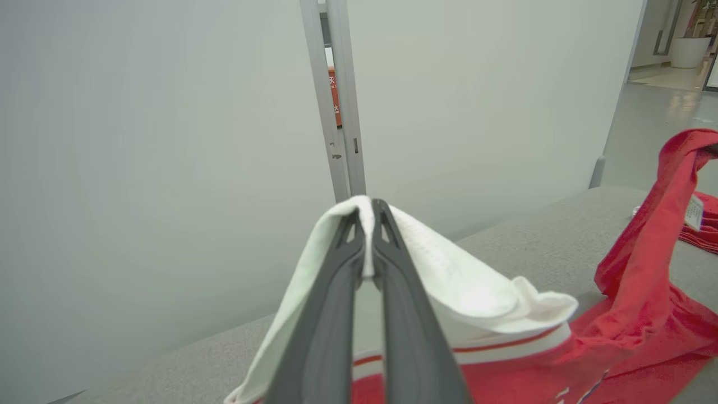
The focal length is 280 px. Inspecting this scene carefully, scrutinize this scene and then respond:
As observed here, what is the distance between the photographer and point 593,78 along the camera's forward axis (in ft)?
2.576

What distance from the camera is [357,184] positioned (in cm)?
65.1

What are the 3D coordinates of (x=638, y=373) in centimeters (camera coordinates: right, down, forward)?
(27.9, 18.0, 25.3)

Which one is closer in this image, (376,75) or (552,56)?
(376,75)

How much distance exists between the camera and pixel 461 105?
0.662 metres

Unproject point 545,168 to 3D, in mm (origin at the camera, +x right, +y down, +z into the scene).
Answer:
(598, -82, 864)

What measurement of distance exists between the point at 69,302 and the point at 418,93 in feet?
2.786

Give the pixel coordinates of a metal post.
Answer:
[349,97]

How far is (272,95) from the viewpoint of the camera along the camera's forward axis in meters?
0.509

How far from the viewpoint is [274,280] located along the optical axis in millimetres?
672

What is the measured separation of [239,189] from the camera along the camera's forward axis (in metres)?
0.556

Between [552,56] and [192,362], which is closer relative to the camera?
[192,362]

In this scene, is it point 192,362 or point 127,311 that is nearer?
point 192,362

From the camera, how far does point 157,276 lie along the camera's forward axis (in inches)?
22.21

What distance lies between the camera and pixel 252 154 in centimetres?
53.8

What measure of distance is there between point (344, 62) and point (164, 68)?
311mm

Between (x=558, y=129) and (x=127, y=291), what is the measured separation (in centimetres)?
119.5

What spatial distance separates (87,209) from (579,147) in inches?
51.18
